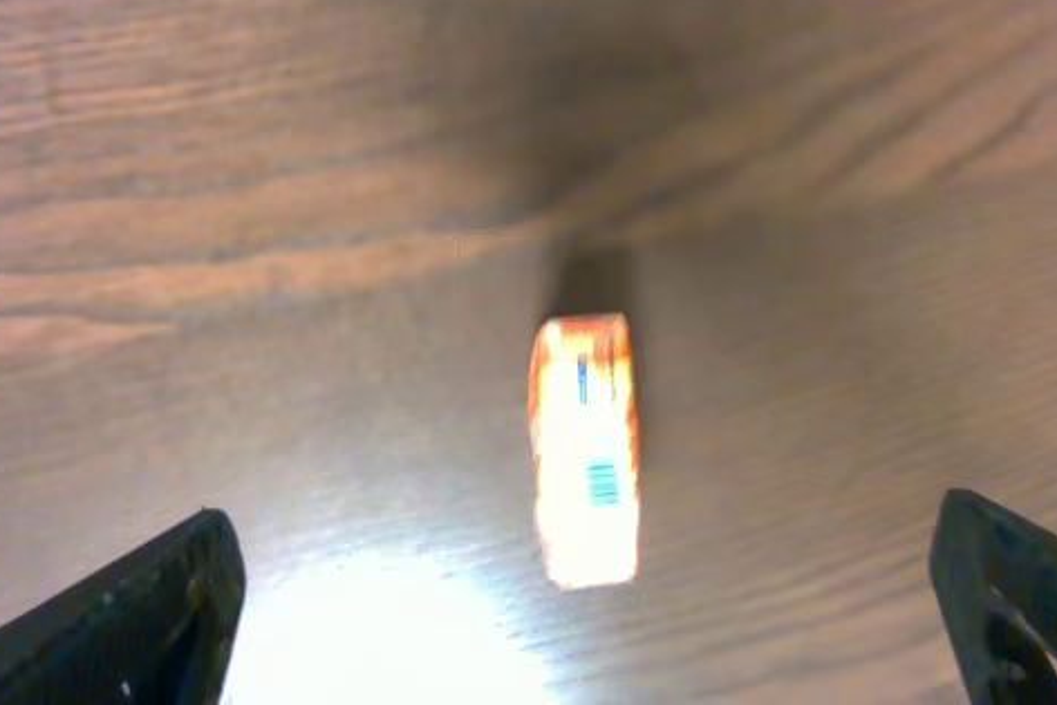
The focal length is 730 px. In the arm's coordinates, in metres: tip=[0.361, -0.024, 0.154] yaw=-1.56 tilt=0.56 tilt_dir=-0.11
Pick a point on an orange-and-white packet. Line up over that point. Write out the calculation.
Orange-and-white packet: at (581, 377)
Spot straight below the gripper: (540, 472)
Offset right in the picture: about 0.011 m
Offset up in the picture: about 0.027 m
Picture right, in the arm's axes = (cos(yaw), sin(yaw)) = (cos(-1.56), sin(-1.56)) = (0.011, -1.000)
Picture up, in the arm's axes = (-sin(yaw), cos(yaw)) = (1.000, 0.011)
Move = offset right * picture right + offset up * picture up = 0.011 * (0.011, -1.000) + 0.027 * (1.000, 0.011) = (0.027, -0.011) m
Goal = tip + move = (0.361, -0.024) + (0.027, -0.011) = (0.388, -0.035) m
Distance to move = sqrt(0.027^2 + (-0.011)^2) = 0.029 m
Lined up to begin with (within 0.02 m)? 0.029 >= 0.02, so no
